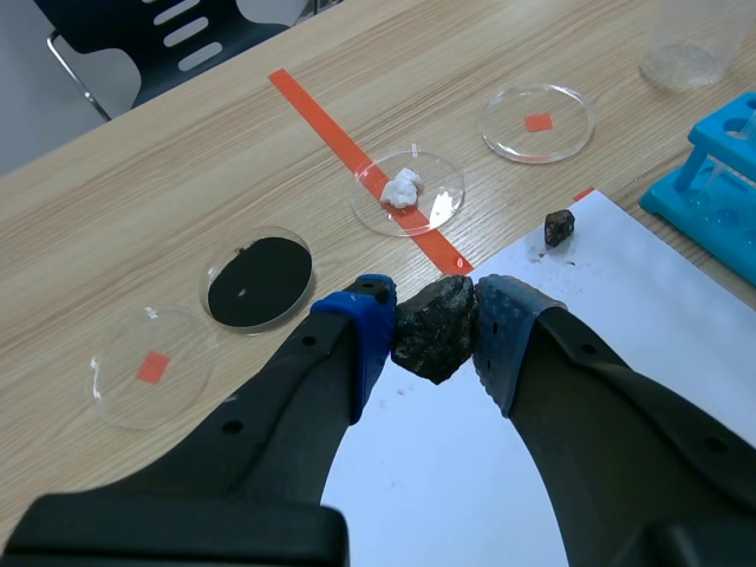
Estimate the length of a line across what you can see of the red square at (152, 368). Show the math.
Physical size ≈ 2.1 cm
Edges: (146, 381), (160, 353)
Apparent size = √((160 − 146)² + (381 − 353)²) = 31 px
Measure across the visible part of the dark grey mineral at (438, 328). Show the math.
Physical size ≈ 2.2 cm
Edges: (398, 324), (472, 332)
Apparent size = √((472 − 398)² + (332 − 324)²) = 74 px
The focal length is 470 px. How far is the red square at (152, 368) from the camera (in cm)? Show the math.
Depth = focal length × physical size / apparent size = 470 × 2.1 / 31 = 31.8 cm
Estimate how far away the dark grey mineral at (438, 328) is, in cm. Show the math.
Depth = focal length × physical size / apparent size = 470 × 2.2 / 74 = 14.0 cm
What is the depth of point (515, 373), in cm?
12.0
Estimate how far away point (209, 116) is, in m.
0.459
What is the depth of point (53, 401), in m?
0.321
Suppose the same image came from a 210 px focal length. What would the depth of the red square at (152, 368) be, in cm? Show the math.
Depth = focal length × physical size / apparent size = 210 × 2.1 / 31 = 14.2 cm
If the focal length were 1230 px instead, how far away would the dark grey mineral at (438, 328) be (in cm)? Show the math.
Depth = focal length × physical size / apparent size = 1230 × 2.2 / 74 = 36.6 cm
